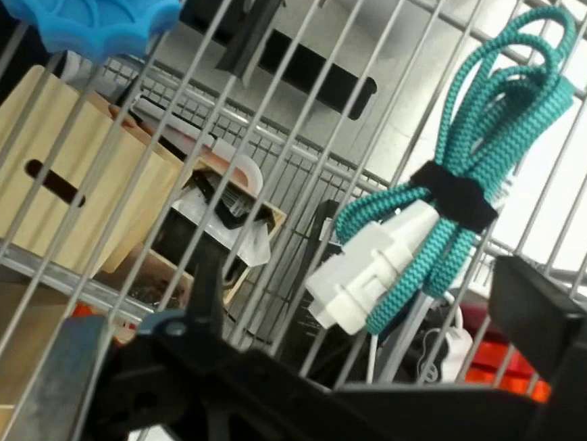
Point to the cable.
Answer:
[487, 138]

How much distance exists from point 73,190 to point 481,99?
13.88 inches

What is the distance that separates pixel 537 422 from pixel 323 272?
162 millimetres

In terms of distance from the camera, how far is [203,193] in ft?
2.09

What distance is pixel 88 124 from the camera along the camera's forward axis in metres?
0.44

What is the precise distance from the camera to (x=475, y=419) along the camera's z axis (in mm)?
90

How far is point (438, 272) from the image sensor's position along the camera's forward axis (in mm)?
238

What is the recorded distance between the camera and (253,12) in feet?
0.86

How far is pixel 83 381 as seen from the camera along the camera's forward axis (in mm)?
95

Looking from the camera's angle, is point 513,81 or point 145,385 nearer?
point 145,385

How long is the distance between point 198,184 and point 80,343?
53.8cm

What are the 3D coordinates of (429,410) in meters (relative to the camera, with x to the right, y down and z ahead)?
(0.025, 0.035, 0.092)

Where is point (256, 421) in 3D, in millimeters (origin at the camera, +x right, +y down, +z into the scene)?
(-6, 35, 85)

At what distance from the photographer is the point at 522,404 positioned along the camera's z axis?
94mm

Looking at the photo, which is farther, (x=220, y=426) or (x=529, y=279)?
(x=529, y=279)

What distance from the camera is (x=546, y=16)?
10.08 inches

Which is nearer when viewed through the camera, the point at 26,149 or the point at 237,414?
the point at 237,414

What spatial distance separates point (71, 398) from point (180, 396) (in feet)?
0.09
